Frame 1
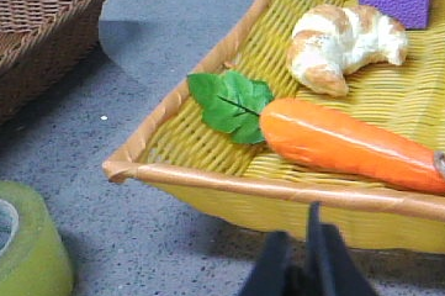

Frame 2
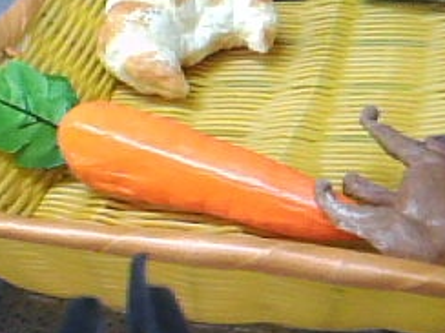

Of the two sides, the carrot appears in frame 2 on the left.
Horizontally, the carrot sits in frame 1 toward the right.
